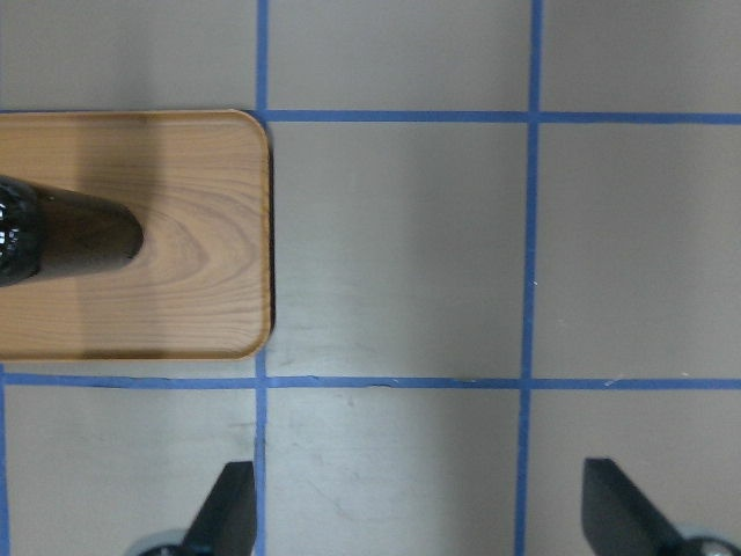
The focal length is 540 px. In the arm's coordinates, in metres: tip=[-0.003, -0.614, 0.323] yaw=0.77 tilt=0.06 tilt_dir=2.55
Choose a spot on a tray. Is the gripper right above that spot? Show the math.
Tray: pixel (189, 173)
Where the gripper would land: (392, 325)
Gap right in the image ≈ -0.180 m
Gap up in the image ≈ 0.138 m
Image right, in the arm's axes = (cos(yaw), sin(yaw)) = (cos(0.77), sin(0.77)) = (0.718, 0.696)
Image up, in the arm's axes = (-sin(yaw), cos(yaw)) = (-0.696, 0.718)
Move = gap right * image right + gap up * image up = -0.180 * (0.718, 0.696) + 0.138 * (-0.696, 0.718) = (-0.225, -0.026) m
Target = tip + move = (-0.003, -0.614) + (-0.225, -0.026) = (-0.228, -0.640) m
Distance to move = sqrt((-0.225)^2 + (-0.026)^2) = 0.226 m
Lined up (within 0.02 m)? 0.226 >= 0.02, so no
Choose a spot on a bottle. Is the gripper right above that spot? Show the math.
Bottle: pixel (58, 232)
Where the gripper would land: (392, 325)
Gap right in the image ≈ -0.224 m
Gap up in the image ≈ 0.081 m
Image right, in the arm's axes = (cos(yaw), sin(yaw)) = (cos(0.77), sin(0.77)) = (0.718, 0.696)
Image up, in the arm's axes = (-sin(yaw), cos(yaw)) = (-0.696, 0.718)
Move = gap right * image right + gap up * image up = -0.224 * (0.718, 0.696) + 0.081 * (-0.696, 0.718) = (-0.217, -0.098) m
Target = tip + move = (-0.003, -0.614) + (-0.217, -0.098) = (-0.220, -0.712) m
Distance to move = sqrt((-0.217)^2 + (-0.098)^2) = 0.238 m
Lined up (within 0.02 m)? 0.238 >= 0.02, so no
